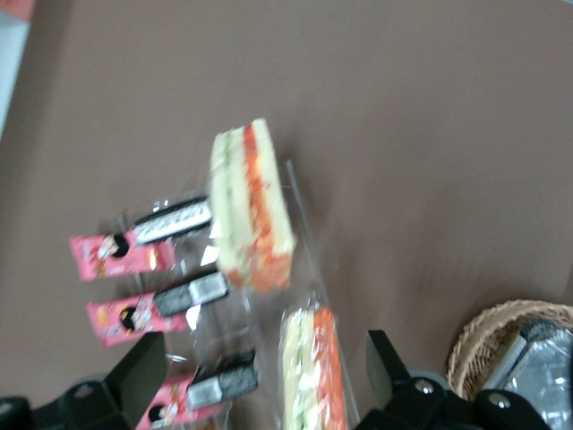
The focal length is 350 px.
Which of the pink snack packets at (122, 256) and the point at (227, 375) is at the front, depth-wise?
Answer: the point at (227, 375)
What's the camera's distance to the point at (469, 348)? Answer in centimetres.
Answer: roughly 44 centimetres
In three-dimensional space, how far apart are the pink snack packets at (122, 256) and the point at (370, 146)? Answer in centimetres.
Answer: roughly 34 centimetres
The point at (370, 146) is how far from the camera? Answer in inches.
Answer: roughly 18 inches
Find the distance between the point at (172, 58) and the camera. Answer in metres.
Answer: roughly 0.46 metres
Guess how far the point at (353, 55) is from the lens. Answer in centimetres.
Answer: roughly 46 centimetres
